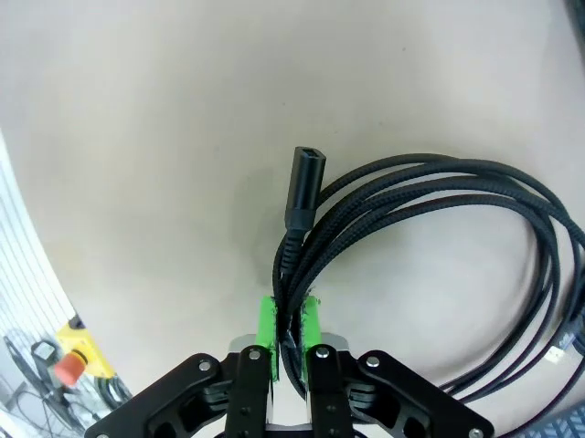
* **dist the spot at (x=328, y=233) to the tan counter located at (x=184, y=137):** 3.4 in
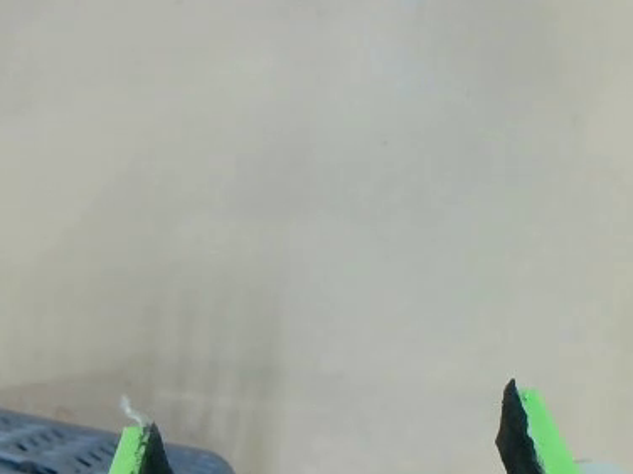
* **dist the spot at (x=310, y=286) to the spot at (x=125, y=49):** 6.5 in
